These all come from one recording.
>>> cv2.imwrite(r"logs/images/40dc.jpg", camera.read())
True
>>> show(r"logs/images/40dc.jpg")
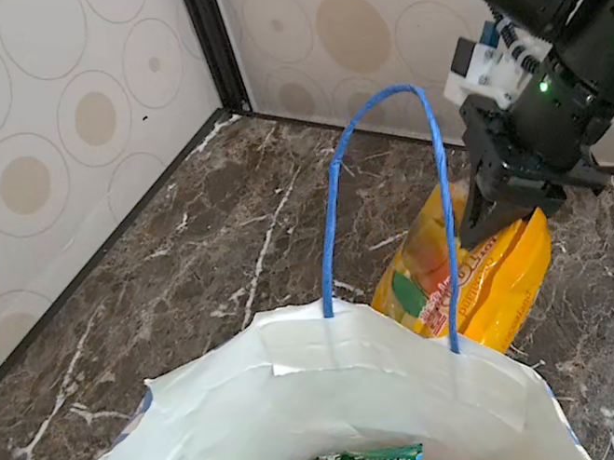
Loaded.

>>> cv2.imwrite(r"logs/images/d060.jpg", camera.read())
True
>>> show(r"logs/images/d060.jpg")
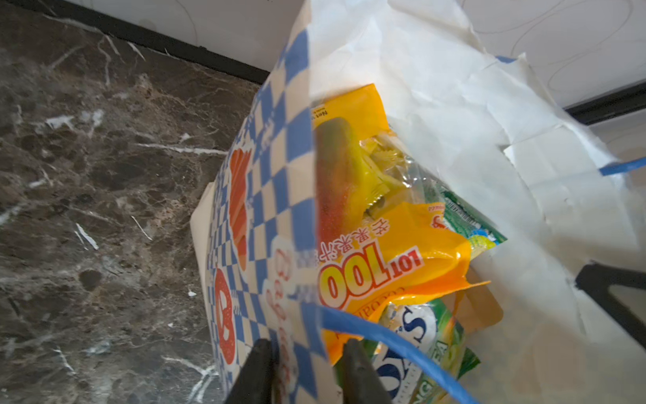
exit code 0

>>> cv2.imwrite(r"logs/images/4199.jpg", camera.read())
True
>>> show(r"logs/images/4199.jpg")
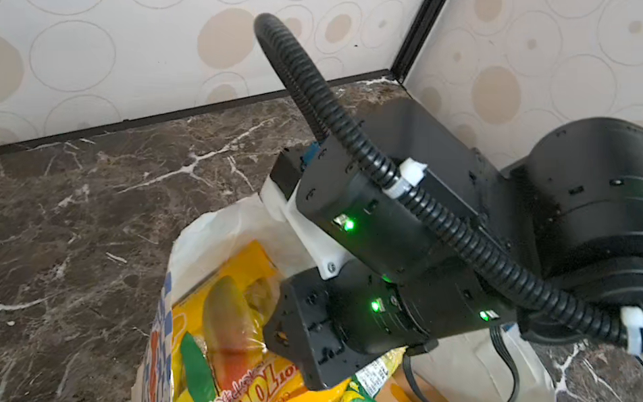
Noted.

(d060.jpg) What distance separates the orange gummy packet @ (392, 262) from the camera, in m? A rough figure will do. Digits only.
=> 0.15
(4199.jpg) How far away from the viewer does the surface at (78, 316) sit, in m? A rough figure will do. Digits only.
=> 0.51
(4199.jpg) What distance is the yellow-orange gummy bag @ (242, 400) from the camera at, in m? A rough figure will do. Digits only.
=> 0.35
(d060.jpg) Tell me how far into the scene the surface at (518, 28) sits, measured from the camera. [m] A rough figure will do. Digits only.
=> 0.33
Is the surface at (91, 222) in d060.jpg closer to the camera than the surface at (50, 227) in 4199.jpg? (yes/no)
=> yes
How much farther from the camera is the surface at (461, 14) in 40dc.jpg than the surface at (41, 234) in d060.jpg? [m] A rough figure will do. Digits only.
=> 0.54
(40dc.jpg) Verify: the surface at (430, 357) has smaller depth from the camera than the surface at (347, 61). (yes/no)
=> yes
